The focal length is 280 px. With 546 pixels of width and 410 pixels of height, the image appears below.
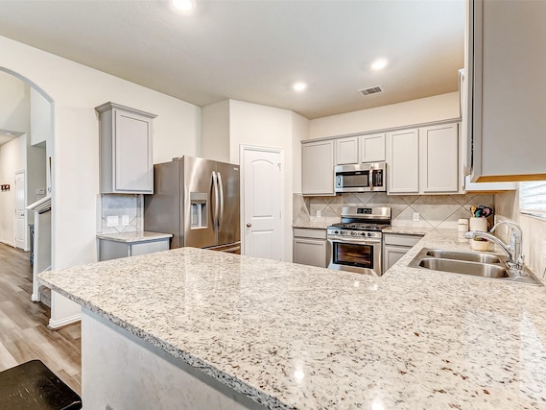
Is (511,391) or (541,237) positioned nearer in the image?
(511,391)

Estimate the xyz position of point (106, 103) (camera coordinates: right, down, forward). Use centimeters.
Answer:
(-173, -106, 291)

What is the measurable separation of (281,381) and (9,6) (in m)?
3.06

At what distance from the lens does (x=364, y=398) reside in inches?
18.5

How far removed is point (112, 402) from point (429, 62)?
11.9 feet

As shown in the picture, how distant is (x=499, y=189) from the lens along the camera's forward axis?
2.26 meters

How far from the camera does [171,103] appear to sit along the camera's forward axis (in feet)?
12.6

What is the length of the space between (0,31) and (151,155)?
1537mm

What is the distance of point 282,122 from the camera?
429 centimetres

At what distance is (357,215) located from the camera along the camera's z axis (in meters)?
4.26

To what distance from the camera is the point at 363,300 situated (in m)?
0.94

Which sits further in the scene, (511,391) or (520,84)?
(520,84)

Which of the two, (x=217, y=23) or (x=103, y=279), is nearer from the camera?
(x=103, y=279)

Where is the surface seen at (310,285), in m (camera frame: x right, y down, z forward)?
(0.14, 0.31, 1.09)

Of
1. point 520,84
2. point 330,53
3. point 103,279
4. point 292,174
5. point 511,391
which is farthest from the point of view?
point 292,174

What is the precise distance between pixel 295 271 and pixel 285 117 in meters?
3.42

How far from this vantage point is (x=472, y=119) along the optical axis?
0.78 m

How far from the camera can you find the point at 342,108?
429 centimetres

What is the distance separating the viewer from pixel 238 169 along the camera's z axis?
367 centimetres

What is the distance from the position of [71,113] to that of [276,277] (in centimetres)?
294

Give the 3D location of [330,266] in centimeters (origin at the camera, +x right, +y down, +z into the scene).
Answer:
(79, 84, 387)

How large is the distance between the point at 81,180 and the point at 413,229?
3990 mm

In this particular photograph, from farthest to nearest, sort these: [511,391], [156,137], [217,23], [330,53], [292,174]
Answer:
[292,174], [156,137], [330,53], [217,23], [511,391]
